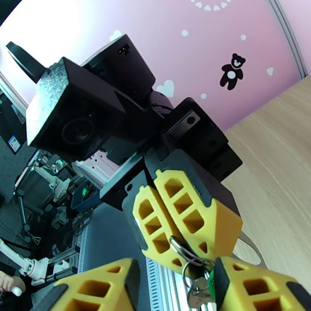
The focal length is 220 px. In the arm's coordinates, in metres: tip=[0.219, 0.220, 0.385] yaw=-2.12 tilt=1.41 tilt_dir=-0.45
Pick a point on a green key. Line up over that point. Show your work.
Green key: at (211, 282)
Spot straight below the gripper: (191, 275)
Offset right in the picture ≈ 0.008 m
Offset up in the picture ≈ -0.005 m
Picture right, in the arm's axes = (cos(yaw), sin(yaw)) = (cos(-2.12), sin(-2.12)) = (-0.522, -0.853)
Picture up, in the arm's axes = (-sin(yaw), cos(yaw)) = (0.853, -0.522)
Move = offset right × picture right + offset up × picture up = 0.008 × (-0.522, -0.853) + (-0.005) × (0.853, -0.522) = (-0.008, -0.004) m
New position = tip + move = (0.219, 0.220) + (-0.008, -0.004) = (0.211, 0.216) m
Length of the move = √((-0.008)² + (-0.004)²) = 0.009 m
Lined up before the move (within 0.02 m)? 0.009 < 0.02, so yes
